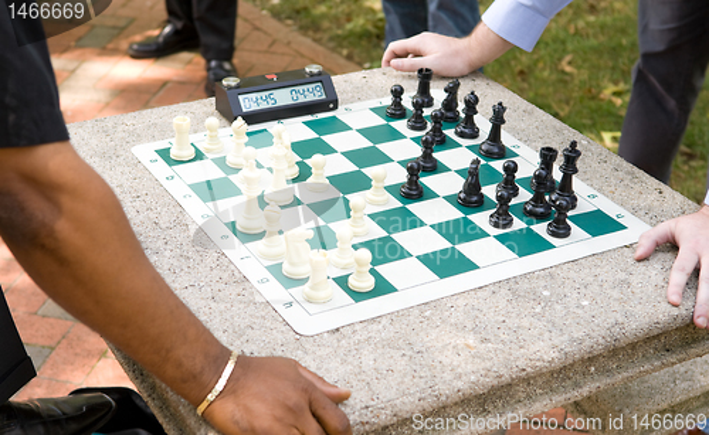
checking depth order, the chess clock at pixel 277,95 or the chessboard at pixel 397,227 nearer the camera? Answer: chessboard
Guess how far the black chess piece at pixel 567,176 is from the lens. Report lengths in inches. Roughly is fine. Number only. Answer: 51
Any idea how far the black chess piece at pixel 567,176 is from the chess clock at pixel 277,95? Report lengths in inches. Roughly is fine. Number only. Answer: 17
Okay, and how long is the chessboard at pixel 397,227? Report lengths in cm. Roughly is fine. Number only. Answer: 60
